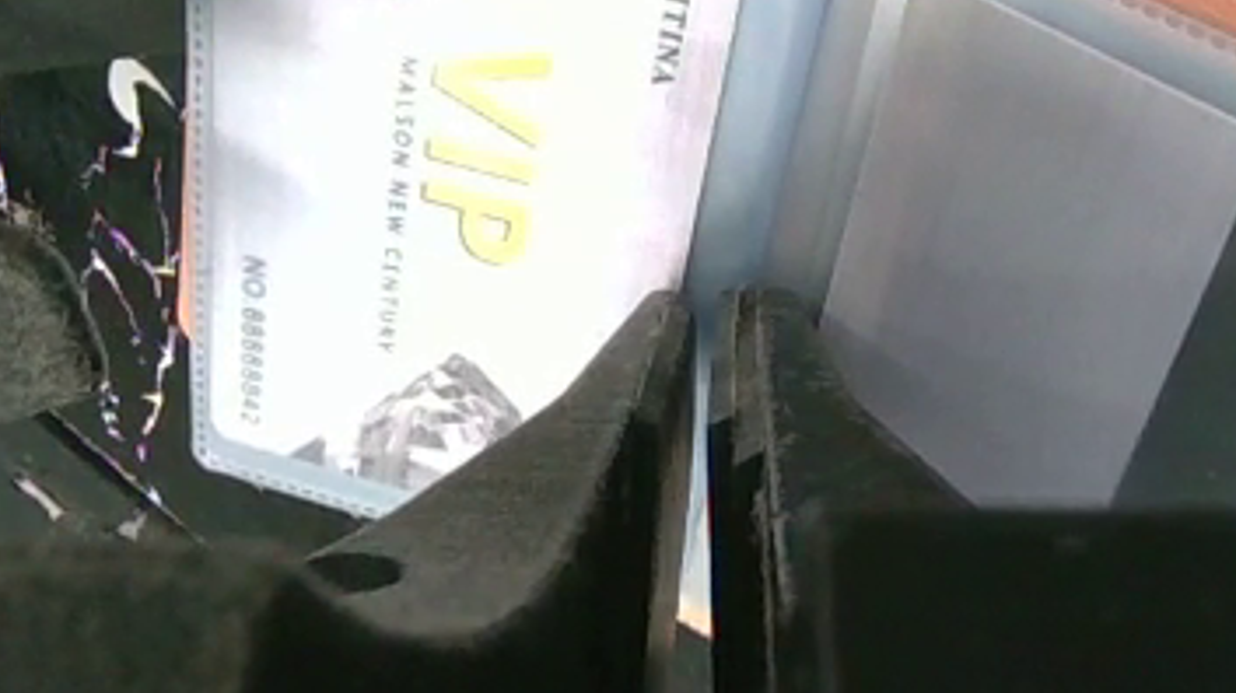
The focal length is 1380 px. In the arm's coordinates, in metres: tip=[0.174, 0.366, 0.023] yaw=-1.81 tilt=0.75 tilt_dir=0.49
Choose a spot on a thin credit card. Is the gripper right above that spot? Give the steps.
Thin credit card: pixel (1108, 299)
Spot straight below the gripper: (704, 311)
Gap right in the image: about 0.044 m
Gap up in the image: about 0.013 m
Image right, in the arm's axes = (cos(yaw), sin(yaw)) = (cos(-1.81), sin(-1.81)) = (-0.237, -0.972)
Image up, in the arm's axes = (-sin(yaw), cos(yaw)) = (0.972, -0.237)
Move = gap right * image right + gap up * image up = 0.044 * (-0.237, -0.972) + 0.013 * (0.972, -0.237) = (0.002, -0.046) m
Goal = tip + move = (0.174, 0.366) + (0.002, -0.046) = (0.176, 0.320) m
Length of the move = sqrt(0.002^2 + (-0.046)^2) = 0.046 m
Lined up (within 0.02 m)? 0.046 >= 0.02, so no
